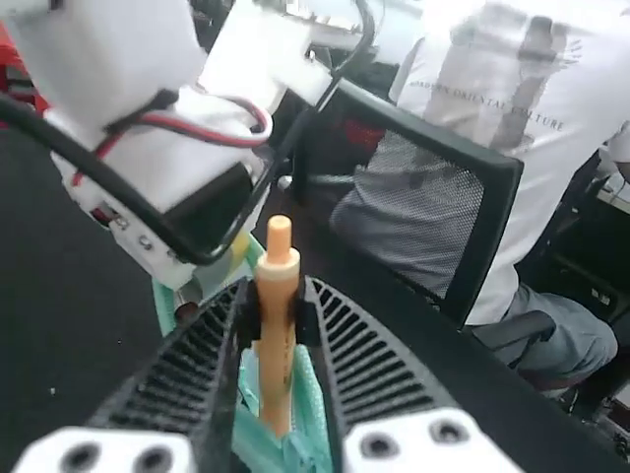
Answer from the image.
Using depth, how far is the yellow pen near (277, 326) from the spot at (503, 427) (cm)? Roughly is fine. Don't use digits. thirty-six centimetres
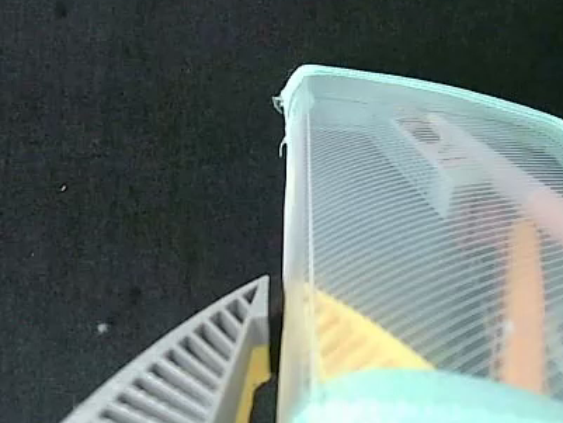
Using depth, how far is the spot at (225, 152) from the spot at (148, 10) (cm)? Roughly is fine. Don't use digits. five centimetres
